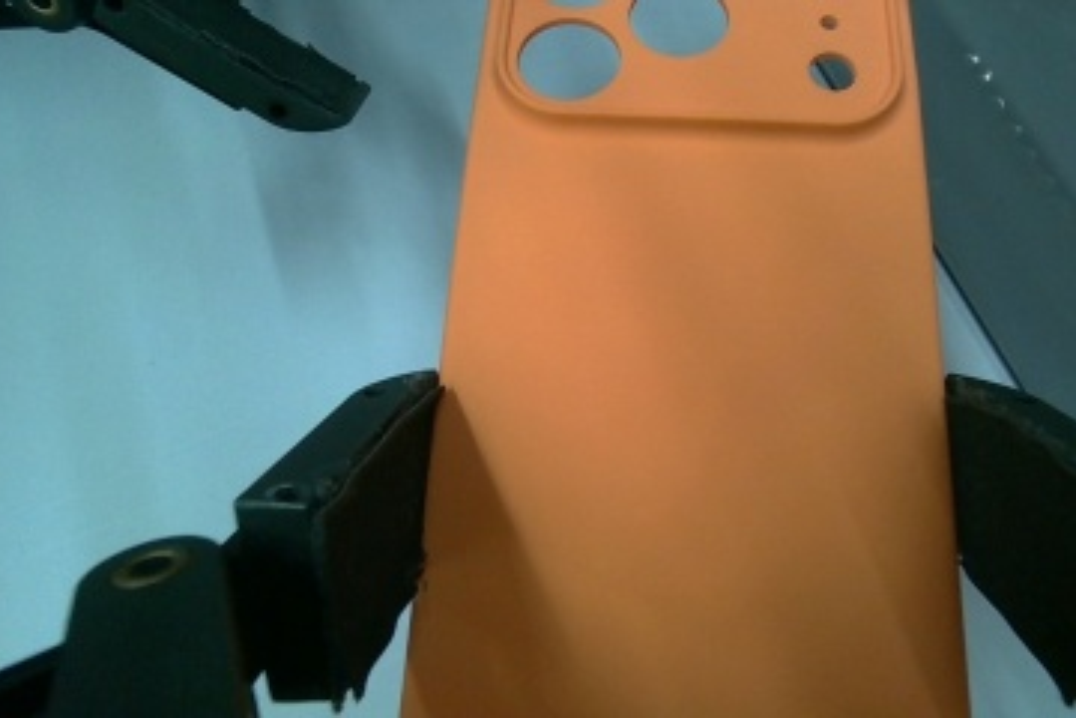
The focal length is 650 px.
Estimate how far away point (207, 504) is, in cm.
14.8
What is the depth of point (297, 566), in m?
0.057
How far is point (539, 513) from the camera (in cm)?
8.0
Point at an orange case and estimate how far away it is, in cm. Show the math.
Pixel: (688, 539)
Edge pixels: (443, 359), (940, 359)
Size in pixels = 940 − 443 = 497 px
Actual size ≈ 6.4 cm
Distance = focal length × actual size ÷ size in pixels = 650 × 6.4 ÷ 497 = 8.4 cm
